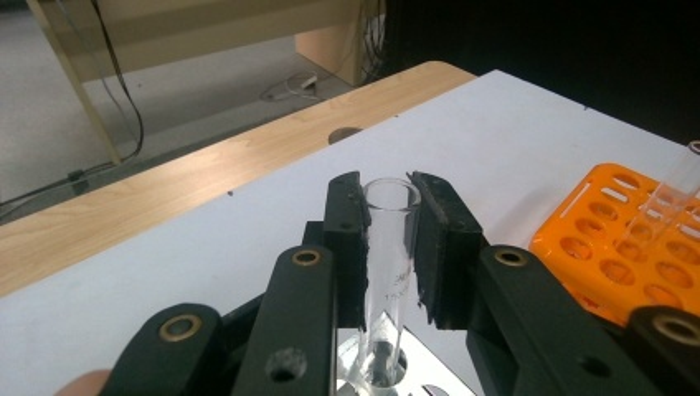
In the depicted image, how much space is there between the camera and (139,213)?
31.0cm

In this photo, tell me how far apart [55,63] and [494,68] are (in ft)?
7.839

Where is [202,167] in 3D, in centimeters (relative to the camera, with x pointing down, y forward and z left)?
(-3.1, 35.8, 14.7)

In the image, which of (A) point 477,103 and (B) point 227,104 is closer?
(A) point 477,103

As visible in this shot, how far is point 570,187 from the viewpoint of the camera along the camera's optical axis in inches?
12.56

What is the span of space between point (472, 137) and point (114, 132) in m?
1.611

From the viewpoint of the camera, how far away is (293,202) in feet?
0.972

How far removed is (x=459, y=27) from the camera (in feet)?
4.028

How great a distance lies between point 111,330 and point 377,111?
34.7 cm

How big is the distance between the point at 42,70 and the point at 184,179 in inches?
93.61

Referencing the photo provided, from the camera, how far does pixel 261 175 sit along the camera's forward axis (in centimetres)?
35.1

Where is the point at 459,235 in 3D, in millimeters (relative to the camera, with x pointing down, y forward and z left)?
(8, 77, -24)

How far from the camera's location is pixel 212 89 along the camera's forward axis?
1.814 meters

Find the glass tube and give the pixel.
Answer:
(387, 264)

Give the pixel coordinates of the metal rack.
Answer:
[388,372]

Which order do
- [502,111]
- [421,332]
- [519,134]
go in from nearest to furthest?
[421,332] → [519,134] → [502,111]

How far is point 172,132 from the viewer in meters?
1.534

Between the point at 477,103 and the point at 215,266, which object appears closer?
the point at 215,266

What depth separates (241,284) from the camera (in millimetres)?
239
